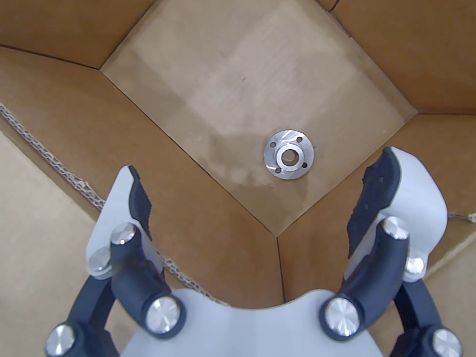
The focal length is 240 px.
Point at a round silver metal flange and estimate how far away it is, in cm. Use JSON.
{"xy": [289, 152], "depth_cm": 27.2}
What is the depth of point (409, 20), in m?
0.16
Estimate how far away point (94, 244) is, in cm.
8.5
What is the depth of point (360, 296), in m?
0.06
